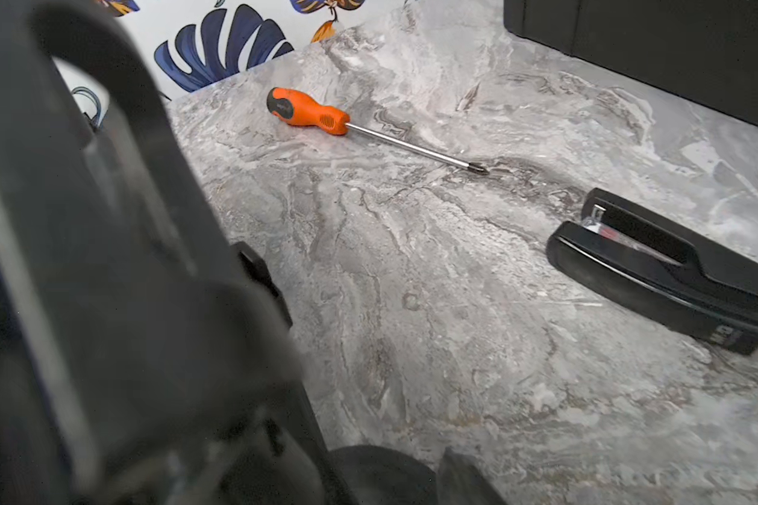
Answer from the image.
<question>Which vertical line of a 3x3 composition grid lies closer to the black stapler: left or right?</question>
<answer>right</answer>
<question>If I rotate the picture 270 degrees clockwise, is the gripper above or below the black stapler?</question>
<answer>below</answer>
